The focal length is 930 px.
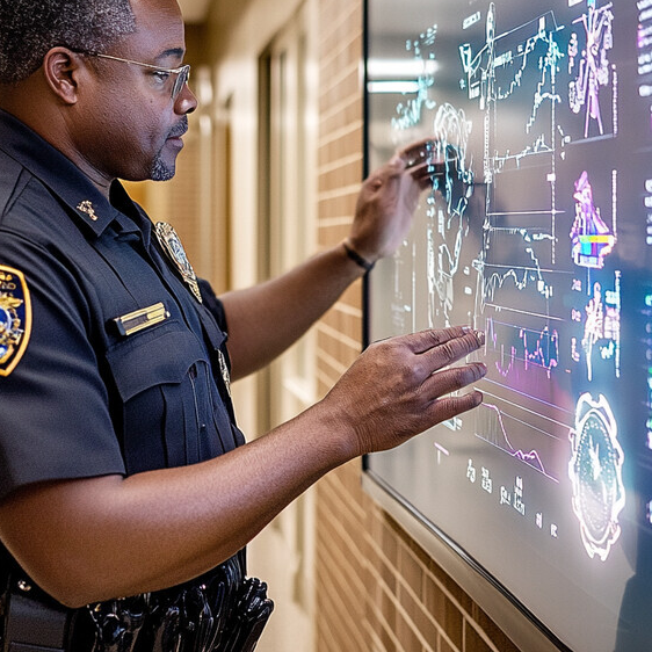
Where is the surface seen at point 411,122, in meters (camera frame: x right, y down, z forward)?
(0.16, -0.38, 1.73)

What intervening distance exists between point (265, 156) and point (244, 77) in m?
0.59

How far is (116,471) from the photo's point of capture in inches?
43.4

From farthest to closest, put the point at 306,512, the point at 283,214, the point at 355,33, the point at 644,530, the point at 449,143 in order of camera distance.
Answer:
the point at 283,214
the point at 306,512
the point at 355,33
the point at 449,143
the point at 644,530

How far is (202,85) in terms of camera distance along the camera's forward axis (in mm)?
7049

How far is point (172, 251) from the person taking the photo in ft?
5.30

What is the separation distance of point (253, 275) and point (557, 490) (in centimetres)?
403

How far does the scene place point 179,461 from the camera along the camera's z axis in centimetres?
133

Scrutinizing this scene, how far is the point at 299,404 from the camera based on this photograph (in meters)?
3.90

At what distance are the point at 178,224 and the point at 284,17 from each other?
13.3 feet

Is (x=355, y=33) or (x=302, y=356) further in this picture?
(x=302, y=356)

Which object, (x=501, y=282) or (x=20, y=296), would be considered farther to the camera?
(x=501, y=282)

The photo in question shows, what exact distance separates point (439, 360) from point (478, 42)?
1.71 feet

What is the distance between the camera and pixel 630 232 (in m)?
0.92

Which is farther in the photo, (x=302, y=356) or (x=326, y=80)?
(x=302, y=356)

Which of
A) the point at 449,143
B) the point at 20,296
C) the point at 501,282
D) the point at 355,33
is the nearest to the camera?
the point at 20,296

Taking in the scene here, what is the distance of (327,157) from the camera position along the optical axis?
2.69 meters

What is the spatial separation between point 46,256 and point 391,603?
1.24 meters

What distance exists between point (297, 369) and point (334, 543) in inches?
63.3

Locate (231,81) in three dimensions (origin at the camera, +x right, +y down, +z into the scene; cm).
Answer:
(-58, -149, 564)

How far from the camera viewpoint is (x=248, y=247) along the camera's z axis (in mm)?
5179

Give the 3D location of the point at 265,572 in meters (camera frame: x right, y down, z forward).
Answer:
(-0.27, 1.09, 4.18)

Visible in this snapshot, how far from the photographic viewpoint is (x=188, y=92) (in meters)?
1.48
